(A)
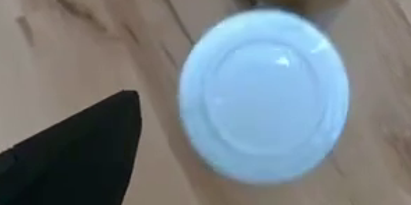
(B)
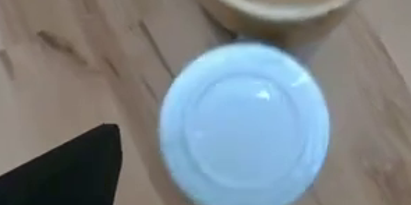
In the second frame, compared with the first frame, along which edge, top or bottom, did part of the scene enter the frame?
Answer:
top
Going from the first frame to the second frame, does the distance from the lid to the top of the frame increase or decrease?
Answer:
increase
